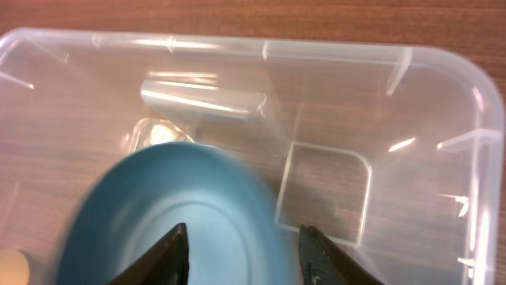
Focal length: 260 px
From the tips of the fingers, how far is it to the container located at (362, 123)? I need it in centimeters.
13.8 centimeters
